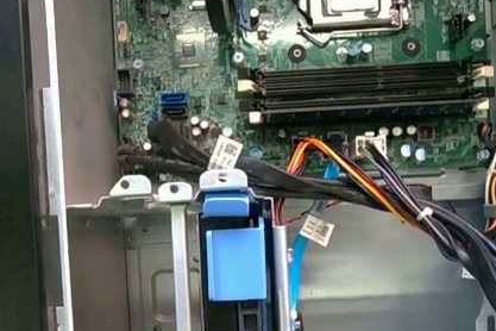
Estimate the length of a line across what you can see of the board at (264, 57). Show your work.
Real size ≈ 24.3 cm
Endpoints: (117, 57), (487, 57)
Size in the image = 487 - 117 = 370 px
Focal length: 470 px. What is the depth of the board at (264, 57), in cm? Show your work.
Distance from the camera = focal length · real size / size in the image = 470 · 24.3 / 370 = 30.9 cm
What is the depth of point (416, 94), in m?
0.299
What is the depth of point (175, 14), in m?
0.310
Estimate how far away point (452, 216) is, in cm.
25.5
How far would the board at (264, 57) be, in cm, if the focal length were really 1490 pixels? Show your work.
Distance from the camera = focal length · real size / size in the image = 1490 · 24.3 / 370 = 97.9 cm
